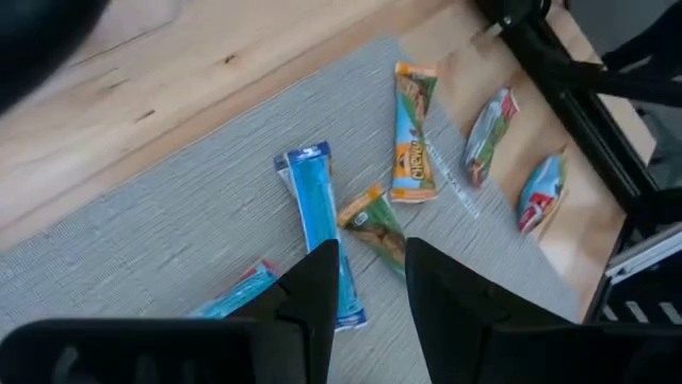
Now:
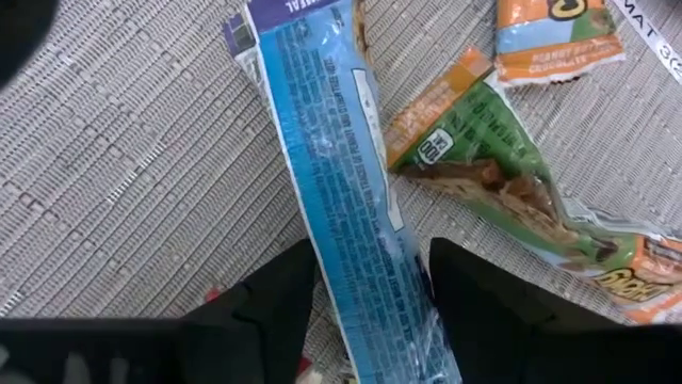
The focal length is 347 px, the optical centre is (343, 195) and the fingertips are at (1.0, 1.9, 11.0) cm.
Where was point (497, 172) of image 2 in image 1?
[382, 231]
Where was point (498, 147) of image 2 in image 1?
[384, 221]
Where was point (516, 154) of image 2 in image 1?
[391, 225]
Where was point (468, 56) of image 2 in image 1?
[377, 186]
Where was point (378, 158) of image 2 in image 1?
[334, 222]
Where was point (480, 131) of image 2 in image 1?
[378, 214]
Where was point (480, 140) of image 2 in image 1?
[378, 218]
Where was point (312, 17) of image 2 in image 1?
[312, 161]
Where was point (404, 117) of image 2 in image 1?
[350, 205]
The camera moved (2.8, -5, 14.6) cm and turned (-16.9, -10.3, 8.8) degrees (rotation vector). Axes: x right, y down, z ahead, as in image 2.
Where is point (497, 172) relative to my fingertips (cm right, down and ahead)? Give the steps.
In image 1: (382, 231)
Lens distortion: small
Without the rotation = (382, 231) rotated by (16.9, 10.3, -8.8) degrees = (446, 115)
Parallax in y = 115 - 172 = -57 px
Pixels from centre = 115 - 195 = -80 px
Depth = (focal length · move down - pixels from centre · move ahead) / parallax = (347 · (-5) - (-80) · 14.6) / (-57) = (-1735 - (-1168)) / (-57) = -567 / (-57) = 9.9 cm
Right of the camera = (x - centre x) · depth / focal length = (497 - 343) · 9.9 / 347 = 4.4 cm
Down from the camera = (y - centre y) · depth / focal length = (172 - 195) · 9.9 / 347 = -0.7 cm
Offset = (right, down, depth) - fingertips = (4.4, -0.7, 9.9) - (1.0, 1.9, 11.0) = (3.4, -2.6, -1.1) cm
Between the fingers? no
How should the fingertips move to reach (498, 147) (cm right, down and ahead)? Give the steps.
In image 1: (384, 221)
Lens distortion: small
Without the rotation = (384, 221) rotated by (16.9, 10.3, -8.8) degrees = (447, 104)
Parallax in x = 447 - 498 = -51 px
Pixels from centre = 447 - 343 = 104 px
Depth = (focal length · move right - pixels from centre · move ahead) / parallax = (347 · 2.8 - 104 · 14.6) / (-51) = (971.6 - 1518.4) / (-51) = -546.8 / (-51) = 10.7 cm
Right of the camera = (x - centre x) · depth / focal length = (498 - 343) · 10.7 / 347 = 4.8 cm
Down from the camera = (y - centre y) · depth / focal length = (147 - 195) · 10.7 / 347 = -1.5 cm
Offset = (right, down, depth) - fingertips = (4.8, -1.5, 10.7) - (1.0, 1.9, 11.0) = (3.8, -3.4, -0.3) cm
Between the fingers? no
